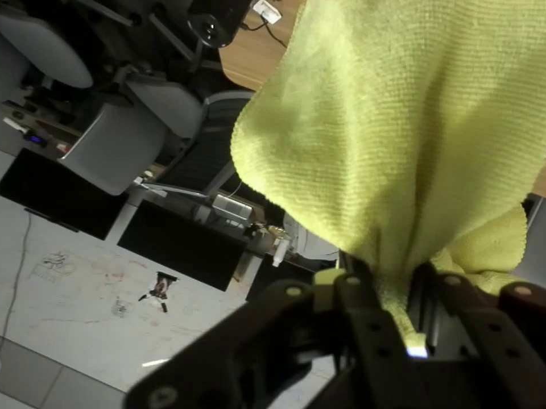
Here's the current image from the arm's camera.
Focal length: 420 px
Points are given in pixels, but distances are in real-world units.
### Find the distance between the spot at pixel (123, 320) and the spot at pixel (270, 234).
1.31 metres

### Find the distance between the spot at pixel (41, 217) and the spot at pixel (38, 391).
1.32 metres

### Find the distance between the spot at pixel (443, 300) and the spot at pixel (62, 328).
3.71 metres

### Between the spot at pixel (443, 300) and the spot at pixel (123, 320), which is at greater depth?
the spot at pixel (123, 320)

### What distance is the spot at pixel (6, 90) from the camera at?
2.63 metres

